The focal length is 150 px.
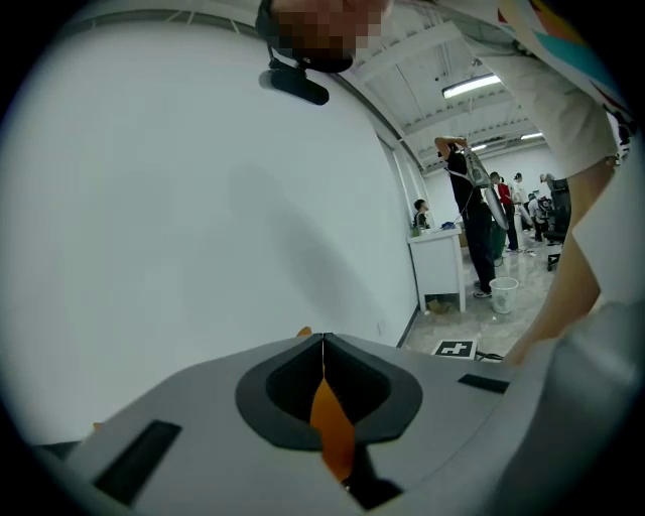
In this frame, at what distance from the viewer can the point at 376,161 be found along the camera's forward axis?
1.260 metres

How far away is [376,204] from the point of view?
3.474ft

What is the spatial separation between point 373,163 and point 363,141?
232 mm

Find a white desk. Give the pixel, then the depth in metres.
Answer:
[438, 267], 1.314 metres

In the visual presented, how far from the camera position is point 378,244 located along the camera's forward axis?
97.4 centimetres

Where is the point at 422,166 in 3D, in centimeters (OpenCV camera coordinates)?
(343.2, -312.1, 416.7)

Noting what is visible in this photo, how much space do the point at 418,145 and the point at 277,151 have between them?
467.8 cm

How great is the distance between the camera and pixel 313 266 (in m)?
0.564

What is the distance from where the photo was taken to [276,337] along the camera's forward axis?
1.370 ft

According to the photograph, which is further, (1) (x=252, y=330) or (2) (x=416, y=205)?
(2) (x=416, y=205)

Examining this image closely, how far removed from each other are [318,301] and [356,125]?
5.117ft

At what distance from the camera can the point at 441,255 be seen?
1.270m

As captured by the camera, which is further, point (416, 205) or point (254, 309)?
point (416, 205)

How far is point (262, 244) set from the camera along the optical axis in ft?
1.434

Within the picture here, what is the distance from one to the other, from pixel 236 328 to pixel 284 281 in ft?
0.640

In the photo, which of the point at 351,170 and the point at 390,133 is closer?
the point at 351,170

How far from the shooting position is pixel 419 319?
1.380 metres

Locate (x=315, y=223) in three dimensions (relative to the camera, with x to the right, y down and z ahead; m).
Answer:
(-0.023, -0.142, 0.604)
